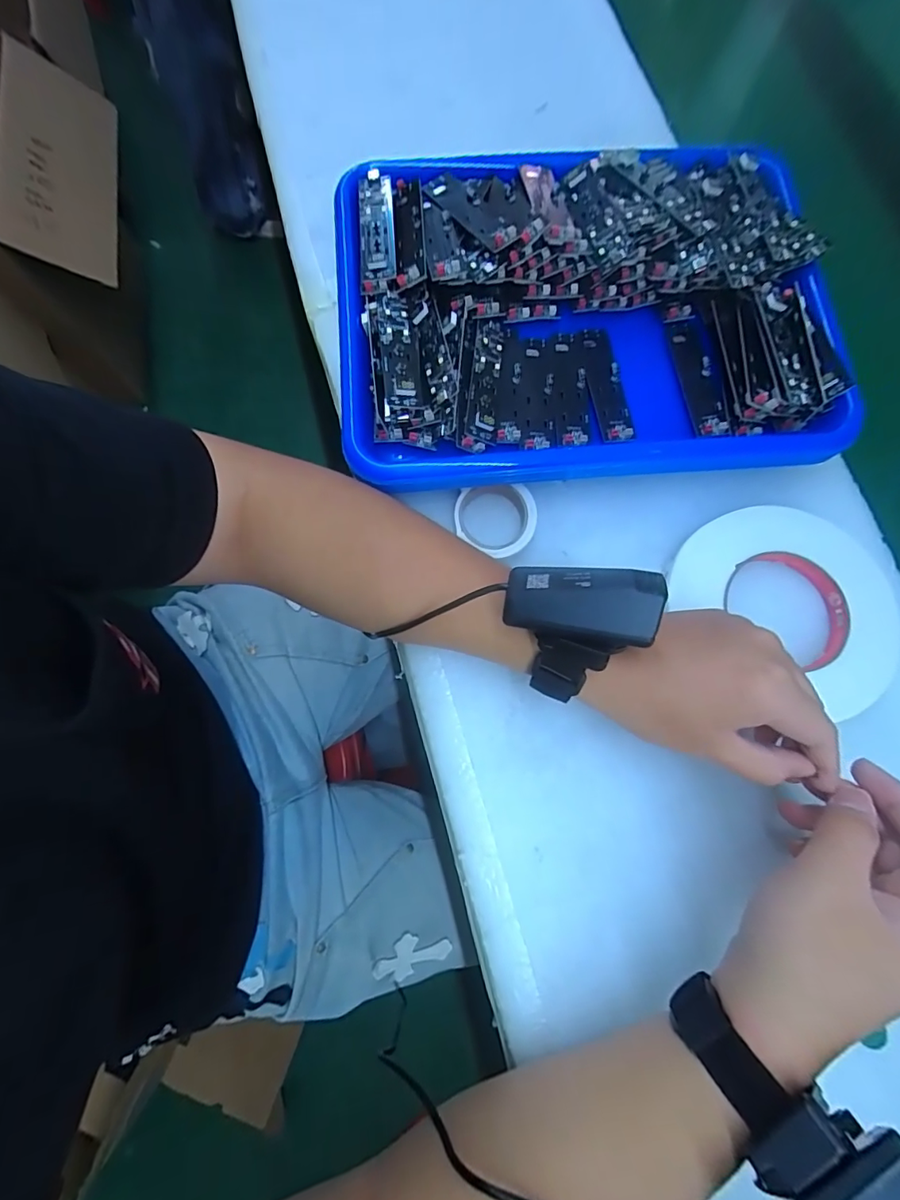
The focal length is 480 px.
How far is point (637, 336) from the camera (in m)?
0.310
